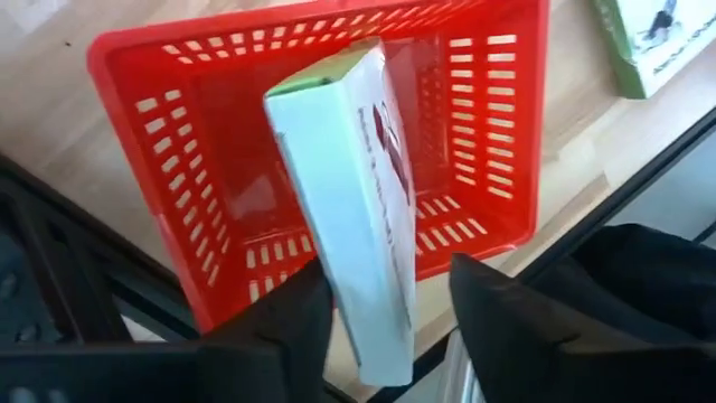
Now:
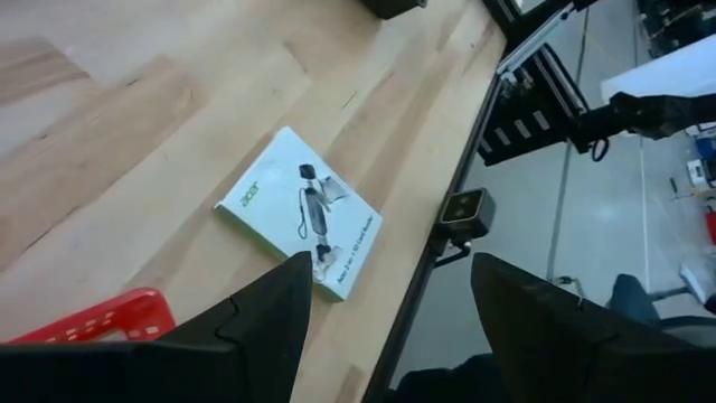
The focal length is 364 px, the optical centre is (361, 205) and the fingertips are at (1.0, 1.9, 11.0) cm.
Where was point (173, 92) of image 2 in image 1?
out of view
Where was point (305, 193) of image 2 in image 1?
out of view
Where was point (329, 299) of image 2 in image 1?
[624, 91]
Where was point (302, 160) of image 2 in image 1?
out of view
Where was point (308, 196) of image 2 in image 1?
out of view
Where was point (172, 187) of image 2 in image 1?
out of view
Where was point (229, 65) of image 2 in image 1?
out of view
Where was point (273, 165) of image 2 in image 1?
out of view
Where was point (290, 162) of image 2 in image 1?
out of view
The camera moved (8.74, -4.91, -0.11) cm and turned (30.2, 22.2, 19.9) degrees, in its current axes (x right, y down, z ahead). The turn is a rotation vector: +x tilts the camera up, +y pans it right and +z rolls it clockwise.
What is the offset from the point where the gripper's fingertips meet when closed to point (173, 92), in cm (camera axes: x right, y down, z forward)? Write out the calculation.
In image 1: out of view, so can't triangulate
Depth ≈ 26.2 cm
Right of the camera = (x − centre x) × depth / focal length = (173 − 361) × 26.2 / 364 = -13.5 cm
Down from the camera = (y − centre y) × depth / focal length = (92 − 205) × 26.2 / 364 = -8.1 cm
From the fingertips = (right, down, depth) − fingertips = (-13.5, -8.1, 26.2) − (1.0, 1.9, 11.0) = (-14.5, -10.0, 15.2) cm
Between the fingers? no
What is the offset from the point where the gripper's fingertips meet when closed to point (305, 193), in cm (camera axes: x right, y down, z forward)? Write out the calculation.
In image 1: out of view, so can't triangulate
Depth ≈ 30.6 cm
Right of the camera = (x − centre x) × depth / focal length = (305 − 361) × 30.6 / 364 = -4.7 cm
Down from the camera = (y − centre y) × depth / focal length = (193 − 205) × 30.6 / 364 = -1.0 cm
From the fingertips = (right, down, depth) − fingertips = (-4.7, -1.0, 30.6) − (1.0, 1.9, 11.0) = (-5.7, -2.9, 19.6) cm
Between the fingers? no
